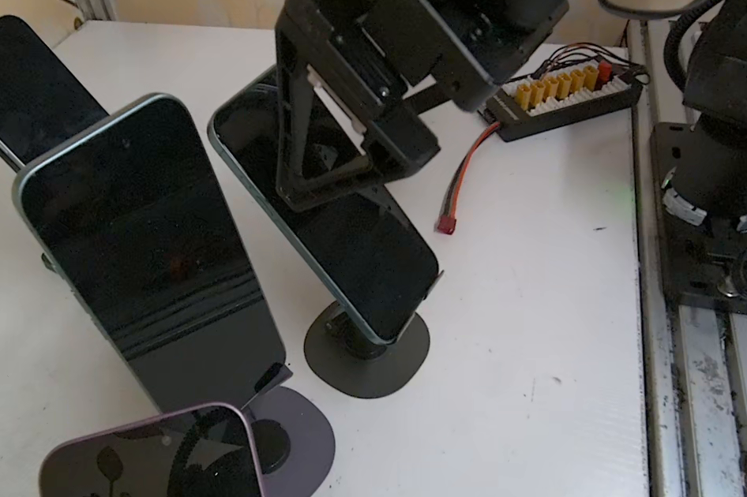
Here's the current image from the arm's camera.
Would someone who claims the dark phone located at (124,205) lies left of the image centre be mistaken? No
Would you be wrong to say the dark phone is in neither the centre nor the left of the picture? Yes
